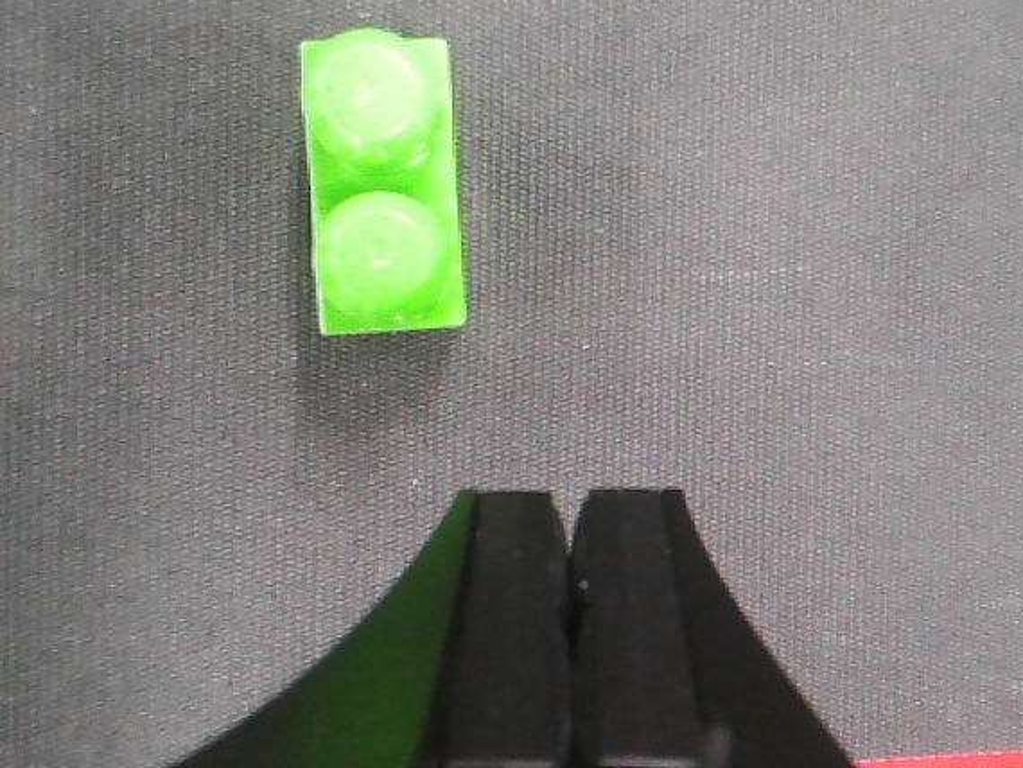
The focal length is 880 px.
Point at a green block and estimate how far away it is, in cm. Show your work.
Location: (377, 85)
Edge pixels: (372, 30), (392, 329)
Apparent span = √((392 - 372)² + (329 - 30)²) = 300 px
Real span ≈ 6.3 cm
Distance from the camera = focal length · real span / apparent span = 880 · 6.3 / 300 = 18.5 cm
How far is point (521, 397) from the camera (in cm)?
23.4
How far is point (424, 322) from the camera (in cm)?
19.7
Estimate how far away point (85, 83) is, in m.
0.219
